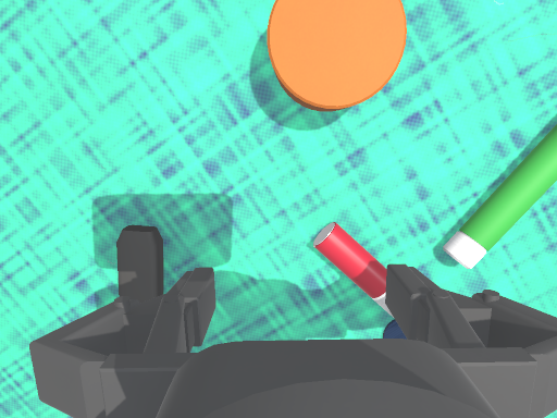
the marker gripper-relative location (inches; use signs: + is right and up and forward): [+3.3, +1.2, +0.4]
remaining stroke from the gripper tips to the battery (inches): 0.5
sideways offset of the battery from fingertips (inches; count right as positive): +0.9
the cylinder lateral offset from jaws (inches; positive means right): +0.4
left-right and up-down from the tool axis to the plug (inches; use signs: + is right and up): [-2.7, +0.1]
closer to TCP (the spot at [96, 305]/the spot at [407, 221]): spot at [407, 221]
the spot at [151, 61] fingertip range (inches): 4.4
